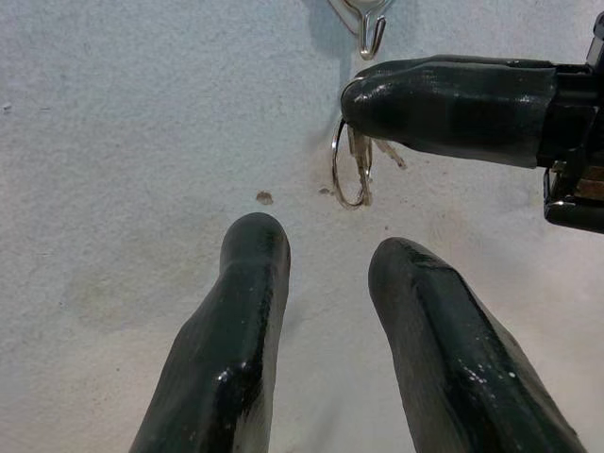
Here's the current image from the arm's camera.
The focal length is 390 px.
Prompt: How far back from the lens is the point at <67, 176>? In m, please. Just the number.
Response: 0.159

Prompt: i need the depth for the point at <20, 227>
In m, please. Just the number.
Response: 0.159

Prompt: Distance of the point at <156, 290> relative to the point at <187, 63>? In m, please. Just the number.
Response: 0.106

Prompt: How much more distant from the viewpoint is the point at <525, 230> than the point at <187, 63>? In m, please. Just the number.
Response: 0.126

